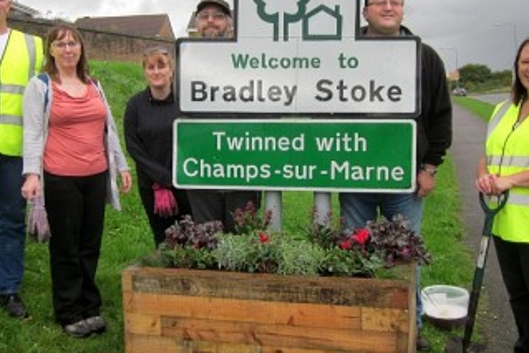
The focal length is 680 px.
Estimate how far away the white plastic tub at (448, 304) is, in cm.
455.1
